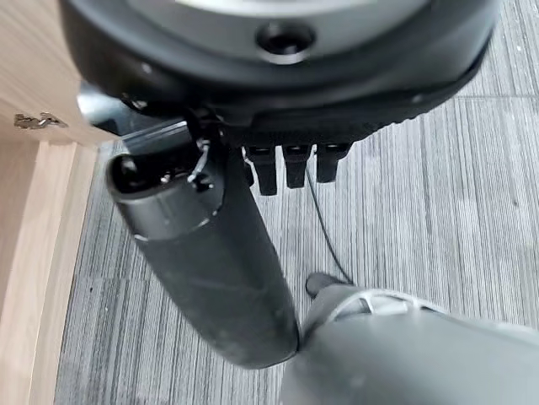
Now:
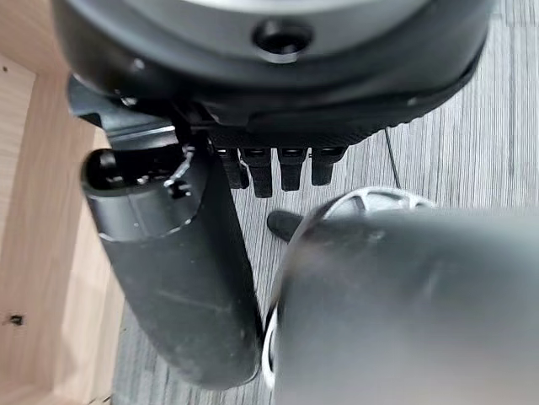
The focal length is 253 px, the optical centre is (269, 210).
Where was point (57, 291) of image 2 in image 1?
out of view
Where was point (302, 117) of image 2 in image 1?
on the gripper
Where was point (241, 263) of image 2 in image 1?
on the gripper
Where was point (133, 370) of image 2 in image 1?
out of view
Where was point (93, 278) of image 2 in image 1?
[17, 366]
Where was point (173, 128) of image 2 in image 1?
moved
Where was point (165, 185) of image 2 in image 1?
moved
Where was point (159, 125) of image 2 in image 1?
moved
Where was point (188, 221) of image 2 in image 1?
moved
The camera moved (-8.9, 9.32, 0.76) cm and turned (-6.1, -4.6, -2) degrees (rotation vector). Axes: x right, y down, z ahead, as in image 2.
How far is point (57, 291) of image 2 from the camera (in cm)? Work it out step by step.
Same point in image 1: out of view, so can't triangulate
Estimated depth ≈ 57.4 cm
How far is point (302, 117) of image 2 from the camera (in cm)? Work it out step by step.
Same point in image 1: it moves with the camera, so can't triangulate
Estimated depth ≈ 6.1 cm
